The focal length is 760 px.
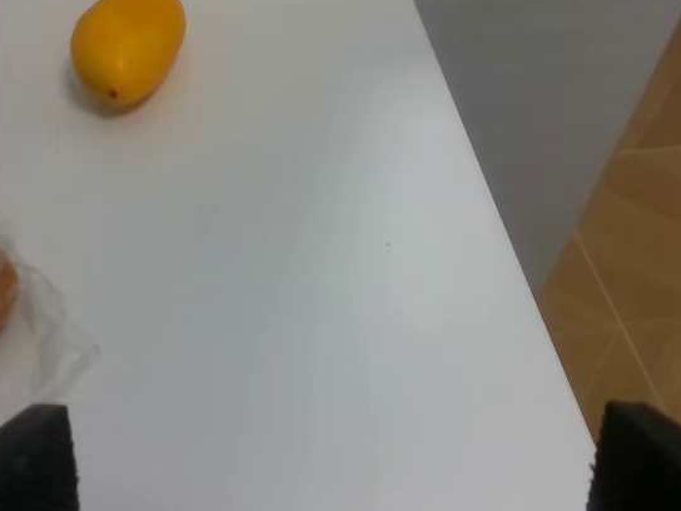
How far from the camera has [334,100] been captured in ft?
1.823

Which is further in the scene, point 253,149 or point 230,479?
point 253,149

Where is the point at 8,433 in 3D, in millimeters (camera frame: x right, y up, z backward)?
(-48, -26, -110)

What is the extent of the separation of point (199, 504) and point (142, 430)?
0.049 metres

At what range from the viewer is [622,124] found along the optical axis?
1.021 metres

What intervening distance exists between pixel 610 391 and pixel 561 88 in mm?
577

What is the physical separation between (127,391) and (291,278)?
11.3 centimetres

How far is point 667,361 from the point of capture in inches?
52.04

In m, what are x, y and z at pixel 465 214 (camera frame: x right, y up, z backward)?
(0.080, 0.026, -0.494)

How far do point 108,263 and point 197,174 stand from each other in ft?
0.289

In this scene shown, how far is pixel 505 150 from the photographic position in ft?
3.280

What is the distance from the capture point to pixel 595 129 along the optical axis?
101.7 cm

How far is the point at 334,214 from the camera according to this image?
0.484 m

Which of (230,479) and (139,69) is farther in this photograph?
(139,69)

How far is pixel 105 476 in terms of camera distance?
36.2 centimetres

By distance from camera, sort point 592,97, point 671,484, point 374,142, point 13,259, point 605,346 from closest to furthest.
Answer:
point 671,484 → point 13,259 → point 374,142 → point 592,97 → point 605,346

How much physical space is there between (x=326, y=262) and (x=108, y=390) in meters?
0.145

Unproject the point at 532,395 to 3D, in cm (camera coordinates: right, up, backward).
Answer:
(10.3, -7.5, -41.2)

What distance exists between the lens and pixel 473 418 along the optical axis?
400 millimetres

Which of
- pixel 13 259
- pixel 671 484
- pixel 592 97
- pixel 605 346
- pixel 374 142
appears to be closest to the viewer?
pixel 671 484

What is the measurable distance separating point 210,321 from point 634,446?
327 mm

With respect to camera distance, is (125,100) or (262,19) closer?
(125,100)

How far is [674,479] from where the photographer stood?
4.41 inches
